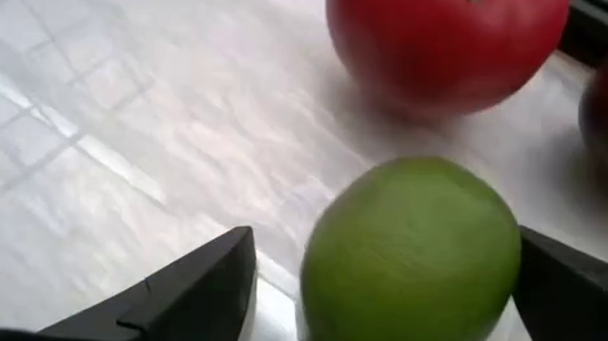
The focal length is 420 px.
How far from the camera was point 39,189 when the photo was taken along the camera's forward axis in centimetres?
14.2

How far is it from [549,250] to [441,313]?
0.087ft

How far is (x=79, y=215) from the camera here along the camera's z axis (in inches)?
5.44

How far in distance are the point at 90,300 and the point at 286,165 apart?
0.236 feet

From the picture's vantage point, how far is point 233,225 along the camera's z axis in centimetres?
13.8

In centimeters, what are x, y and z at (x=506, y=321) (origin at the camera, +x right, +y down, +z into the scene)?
(6.2, 4.6, 12.3)

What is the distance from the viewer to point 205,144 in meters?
0.153

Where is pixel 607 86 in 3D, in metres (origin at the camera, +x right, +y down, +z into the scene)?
(0.088, -0.024, 0.114)

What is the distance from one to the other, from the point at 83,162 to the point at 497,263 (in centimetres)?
13.3

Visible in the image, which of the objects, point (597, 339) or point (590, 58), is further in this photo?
point (590, 58)

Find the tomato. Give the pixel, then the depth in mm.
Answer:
(445, 18), 105 mm

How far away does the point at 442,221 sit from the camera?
8.9 centimetres

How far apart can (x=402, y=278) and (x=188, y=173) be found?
0.289ft

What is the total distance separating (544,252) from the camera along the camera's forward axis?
83mm

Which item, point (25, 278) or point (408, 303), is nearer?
point (408, 303)

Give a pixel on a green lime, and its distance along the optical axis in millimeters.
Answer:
(410, 269), 85 millimeters

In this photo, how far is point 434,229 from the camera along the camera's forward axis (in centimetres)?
8.8

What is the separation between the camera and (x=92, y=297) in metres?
0.126

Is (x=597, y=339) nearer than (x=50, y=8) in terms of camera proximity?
Yes
